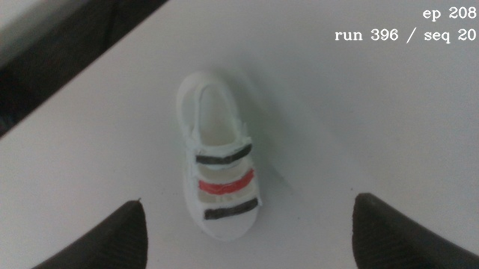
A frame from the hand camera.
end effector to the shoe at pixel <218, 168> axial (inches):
5.1
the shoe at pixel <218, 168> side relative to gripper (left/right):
left
